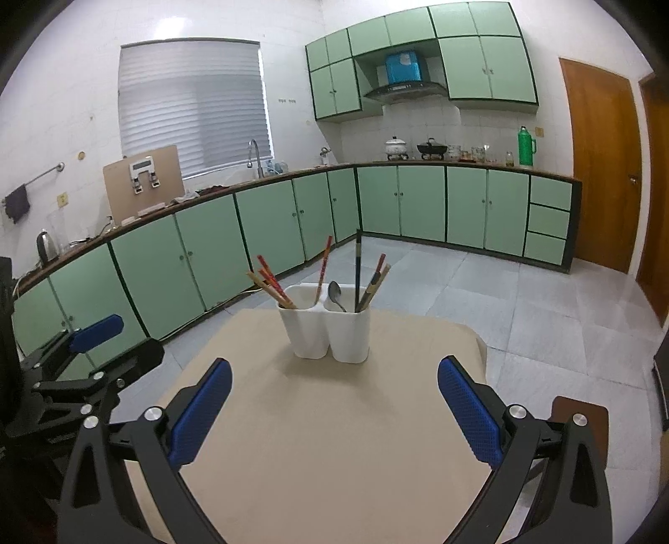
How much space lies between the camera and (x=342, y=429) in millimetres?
316

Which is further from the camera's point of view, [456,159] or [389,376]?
[456,159]

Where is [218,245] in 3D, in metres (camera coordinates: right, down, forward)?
(-0.736, -0.252, 1.504)

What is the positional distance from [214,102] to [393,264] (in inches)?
80.93

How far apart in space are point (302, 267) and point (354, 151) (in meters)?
1.725

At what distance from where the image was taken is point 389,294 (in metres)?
1.575

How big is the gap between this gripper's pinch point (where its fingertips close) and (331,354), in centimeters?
34.1

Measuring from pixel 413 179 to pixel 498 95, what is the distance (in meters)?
1.110

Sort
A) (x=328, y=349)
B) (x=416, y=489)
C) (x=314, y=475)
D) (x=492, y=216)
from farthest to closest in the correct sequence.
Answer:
1. (x=492, y=216)
2. (x=328, y=349)
3. (x=314, y=475)
4. (x=416, y=489)

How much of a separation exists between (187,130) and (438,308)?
223.1 cm

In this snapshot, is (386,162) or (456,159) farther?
(386,162)

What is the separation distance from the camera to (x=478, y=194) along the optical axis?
173.3 cm

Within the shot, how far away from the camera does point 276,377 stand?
0.418 m

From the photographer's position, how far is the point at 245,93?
176.4cm

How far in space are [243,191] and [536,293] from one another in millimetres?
2066

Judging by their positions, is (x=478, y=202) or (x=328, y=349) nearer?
(x=328, y=349)

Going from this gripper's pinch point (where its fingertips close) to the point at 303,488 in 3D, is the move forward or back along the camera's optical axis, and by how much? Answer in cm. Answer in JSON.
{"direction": "forward", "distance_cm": 10.8}

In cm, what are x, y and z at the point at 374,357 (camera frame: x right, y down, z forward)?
(7.0, 12.8, 43.4)

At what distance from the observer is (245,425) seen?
330 mm

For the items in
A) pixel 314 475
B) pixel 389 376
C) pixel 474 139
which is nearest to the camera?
pixel 314 475

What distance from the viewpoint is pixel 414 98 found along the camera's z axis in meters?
2.013

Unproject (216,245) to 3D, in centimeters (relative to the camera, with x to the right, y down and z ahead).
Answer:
(-74.8, -25.3, 149.0)

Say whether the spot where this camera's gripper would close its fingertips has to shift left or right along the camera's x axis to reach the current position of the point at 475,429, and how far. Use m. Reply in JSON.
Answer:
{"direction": "right", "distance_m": 0.052}

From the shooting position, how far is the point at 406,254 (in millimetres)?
2123

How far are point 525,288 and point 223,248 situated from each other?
2.027m

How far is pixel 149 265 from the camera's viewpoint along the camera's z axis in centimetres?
117.1

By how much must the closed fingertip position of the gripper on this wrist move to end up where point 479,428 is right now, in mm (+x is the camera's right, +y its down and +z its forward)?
(52, 16, -57)
